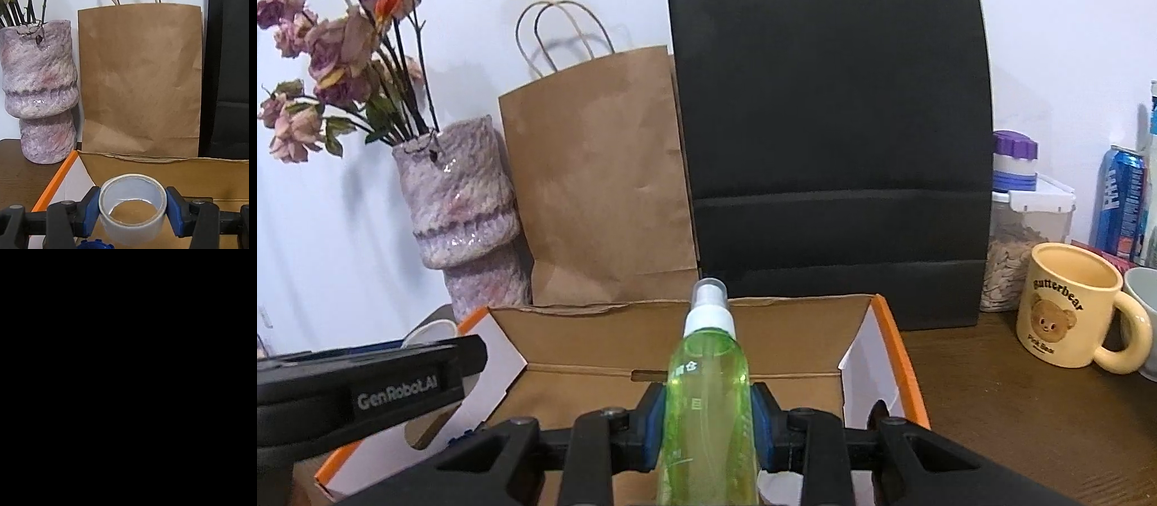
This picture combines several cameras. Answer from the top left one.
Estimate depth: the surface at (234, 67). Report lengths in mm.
300 mm
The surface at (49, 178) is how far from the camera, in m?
0.371 m
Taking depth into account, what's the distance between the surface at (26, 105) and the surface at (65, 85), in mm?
69 mm
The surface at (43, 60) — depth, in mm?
329 mm
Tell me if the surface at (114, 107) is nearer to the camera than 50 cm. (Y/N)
Y
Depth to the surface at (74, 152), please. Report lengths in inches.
12.0 in
